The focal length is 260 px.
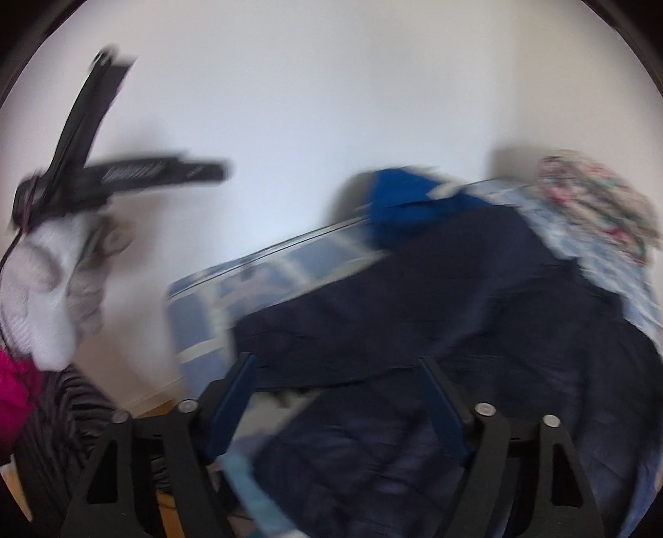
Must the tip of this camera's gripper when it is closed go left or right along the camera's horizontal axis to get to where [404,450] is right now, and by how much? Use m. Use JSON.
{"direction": "right", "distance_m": 0.065}

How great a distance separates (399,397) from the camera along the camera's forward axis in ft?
0.781

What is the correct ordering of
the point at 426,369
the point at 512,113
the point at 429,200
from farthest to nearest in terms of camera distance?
the point at 512,113
the point at 429,200
the point at 426,369

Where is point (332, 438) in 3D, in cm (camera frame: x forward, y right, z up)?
(20.7, -0.1, -14.1)

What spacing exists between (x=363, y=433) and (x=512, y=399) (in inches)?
6.82

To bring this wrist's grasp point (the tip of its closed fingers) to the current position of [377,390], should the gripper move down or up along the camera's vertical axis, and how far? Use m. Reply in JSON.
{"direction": "down", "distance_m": 0.072}

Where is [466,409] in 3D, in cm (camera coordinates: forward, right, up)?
(6.9, 4.4, -4.1)

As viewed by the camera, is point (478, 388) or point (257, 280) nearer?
point (478, 388)

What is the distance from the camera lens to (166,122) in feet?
1.001

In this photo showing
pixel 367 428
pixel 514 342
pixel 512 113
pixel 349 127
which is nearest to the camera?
pixel 367 428

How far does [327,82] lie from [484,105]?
0.820 meters

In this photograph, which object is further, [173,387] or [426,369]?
[173,387]

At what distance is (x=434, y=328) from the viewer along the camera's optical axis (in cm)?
30.3

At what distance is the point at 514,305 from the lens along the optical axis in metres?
0.320

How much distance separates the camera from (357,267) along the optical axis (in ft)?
1.421

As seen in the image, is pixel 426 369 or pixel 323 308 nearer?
pixel 426 369

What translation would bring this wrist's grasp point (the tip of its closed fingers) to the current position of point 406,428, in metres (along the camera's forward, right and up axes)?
(0.081, 0.070, -0.100)

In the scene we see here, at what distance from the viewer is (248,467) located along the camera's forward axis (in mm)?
189

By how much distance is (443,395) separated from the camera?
7.7 centimetres

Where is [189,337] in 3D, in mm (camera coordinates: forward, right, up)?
(340, -219, -77)

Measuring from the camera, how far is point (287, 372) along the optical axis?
280mm

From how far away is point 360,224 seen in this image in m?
0.568

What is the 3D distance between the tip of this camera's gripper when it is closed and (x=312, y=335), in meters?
0.196

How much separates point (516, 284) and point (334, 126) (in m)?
0.495

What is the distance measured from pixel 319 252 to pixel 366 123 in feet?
1.195

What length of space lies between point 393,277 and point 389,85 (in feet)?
1.755

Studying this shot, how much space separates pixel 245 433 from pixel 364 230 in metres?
0.450
